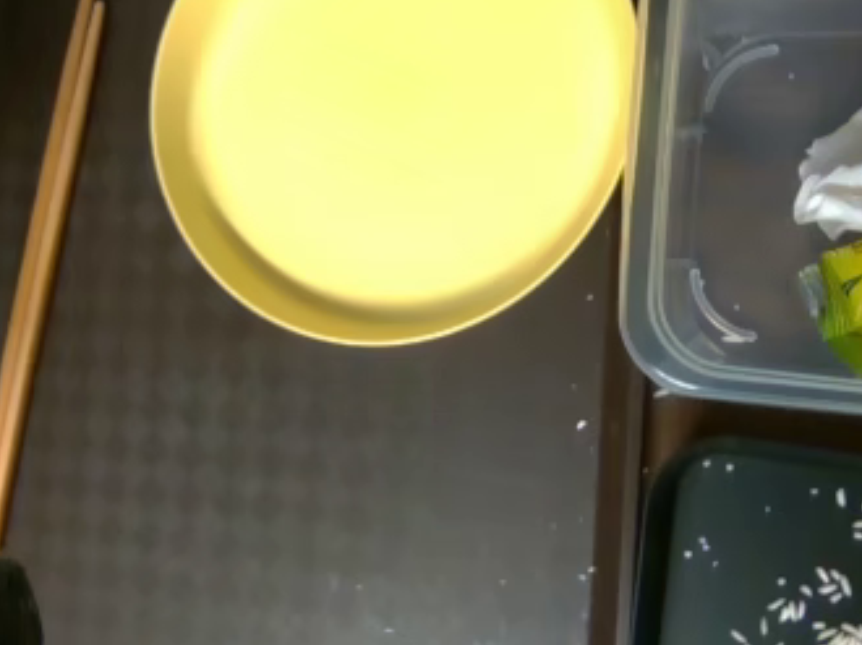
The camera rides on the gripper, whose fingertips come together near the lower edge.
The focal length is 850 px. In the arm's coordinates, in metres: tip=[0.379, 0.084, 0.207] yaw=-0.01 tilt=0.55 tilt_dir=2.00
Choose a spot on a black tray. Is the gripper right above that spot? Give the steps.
Black tray: at (732, 500)
Where the gripper would land: (598, 464)
Error right in the image: about 0.045 m
Error up in the image: about -0.012 m
Image right, in the arm's axes = (cos(yaw), sin(yaw)) = (cos(-0.01), sin(-0.01)) = (1.000, -0.010)
Image up, in the arm's axes = (-sin(yaw), cos(yaw)) = (0.010, 1.000)
Move = error right * image right + error up * image up = 0.045 * (1.000, -0.010) + (-0.012) * (0.010, 1.000) = (0.045, -0.012) m
Target = tip + move = (0.379, 0.084) + (0.045, -0.012) = (0.424, 0.072) m
Distance to move = sqrt(0.045^2 + (-0.012)^2) = 0.047 m
Lined up (within 0.02 m)? 0.047 >= 0.02, so no
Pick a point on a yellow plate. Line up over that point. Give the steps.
Yellow plate: at (390, 87)
Where the gripper would land: (598, 464)
Error right in the image: about -0.076 m
Error up in the image: about 0.141 m
Image right, in the arm's axes = (cos(yaw), sin(yaw)) = (cos(-0.01), sin(-0.01)) = (1.000, -0.010)
Image up, in the arm's axes = (-sin(yaw), cos(yaw)) = (0.010, 1.000)
Move = error right * image right + error up * image up = -0.076 * (1.000, -0.010) + 0.141 * (0.010, 1.000) = (-0.075, 0.142) m
Target = tip + move = (0.379, 0.084) + (-0.075, 0.142) = (0.304, 0.226) m
Distance to move = sqrt((-0.075)^2 + 0.142^2) = 0.161 m
Lined up to begin with (within 0.02 m)? 0.161 >= 0.02, so no
